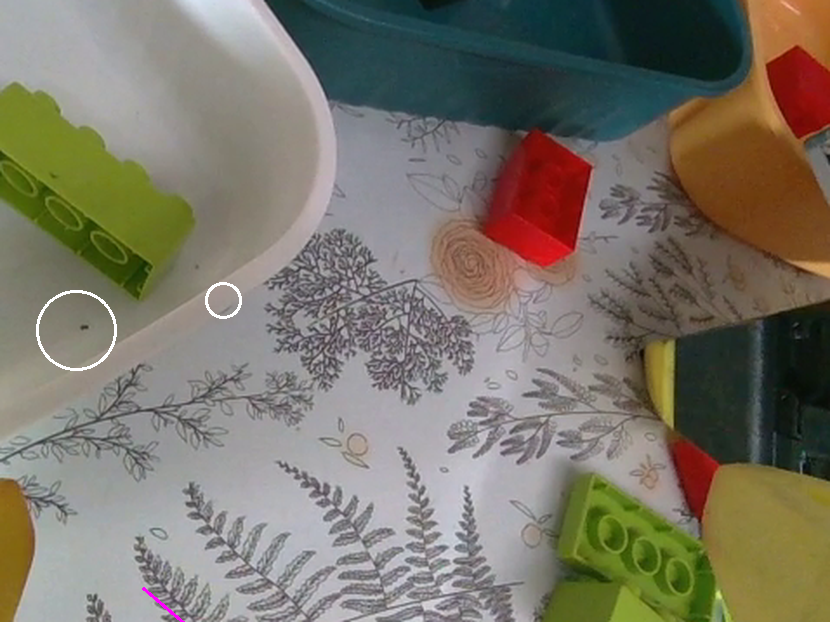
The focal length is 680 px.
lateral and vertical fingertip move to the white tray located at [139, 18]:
76 millimetres to the left and 46 millimetres up
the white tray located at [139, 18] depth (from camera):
230 millimetres
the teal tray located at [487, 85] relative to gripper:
49 millimetres to the right, 19 millimetres up and 192 millimetres forward
